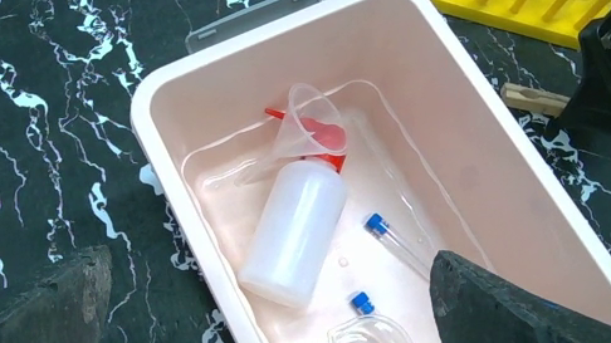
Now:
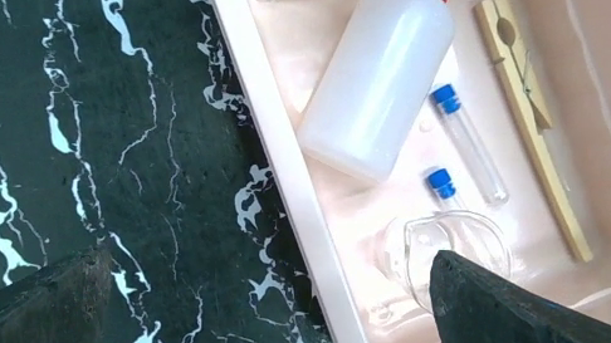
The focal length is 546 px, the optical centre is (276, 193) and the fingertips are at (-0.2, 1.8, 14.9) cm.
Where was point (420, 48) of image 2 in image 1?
[323, 202]
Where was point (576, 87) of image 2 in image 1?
[445, 217]
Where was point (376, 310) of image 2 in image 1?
out of view
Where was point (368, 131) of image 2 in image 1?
[290, 264]
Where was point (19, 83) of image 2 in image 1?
[29, 269]
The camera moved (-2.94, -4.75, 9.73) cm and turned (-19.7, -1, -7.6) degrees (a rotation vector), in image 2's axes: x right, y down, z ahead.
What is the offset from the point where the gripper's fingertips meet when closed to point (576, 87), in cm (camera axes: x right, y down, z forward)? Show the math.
Match in image 1: (445, 217)
Lens distortion: small
Without the rotation = (445, 217) rotated by (19.7, 1, 7.6) degrees = (470, 49)
Shift in x = 470 - 576 = -106 px
Pixels from centre = 470 - 276 = 194 px
Depth = (focal length * move right - pixels from centre * move ahead) / shift = (546 * (-2.94) - 194 * 9.73) / (-106) = (-1605.24 - 1887.62) / (-106) = -3492.86 / (-106) = 33.0 cm
Right of the camera: about 18.3 cm
Down from the camera: about -6.5 cm
Offset = (right, down, depth) - fingertips = (18.3, -6.5, 33.0) - (-0.2, 1.8, 14.9) = (18.5, -8.3, 18.1) cm
Is that point where the fingertips would close? no
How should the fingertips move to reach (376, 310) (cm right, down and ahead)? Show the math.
Match in image 1: out of view, so can't triangulate
Depth by eye: about 34.5 cm
Right of the camera = (x - centre x) * depth / focal length = (376 - 276) * 34.5 / 546 = 6.3 cm
Down from the camera = (y - centre y) * depth / focal length = (310 - 193) * 34.5 / 546 = 7.4 cm
Offset = (right, down, depth) - fingertips = (6.3, 7.4, 34.5) - (-0.2, 1.8, 14.9) = (6.5, 5.6, 19.6) cm
Is that point where the fingertips would close? no
